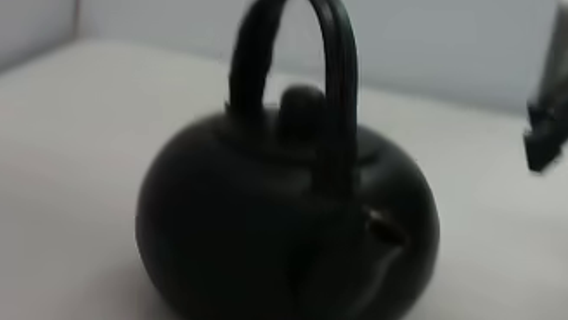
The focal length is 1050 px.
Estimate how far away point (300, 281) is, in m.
0.409
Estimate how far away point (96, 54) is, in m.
0.901
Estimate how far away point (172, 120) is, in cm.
74.8
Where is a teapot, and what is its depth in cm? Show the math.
Location: (288, 225)
Edge pixels: (201, 120), (433, 264)
Size in the image = sqrt((433 - 201)**2 + (264 - 120)**2) = 273 px
True size ~ 11.6 cm
Depth = focal length * true size / size in the image = 1050 * 11.6 / 273 = 44.6 cm
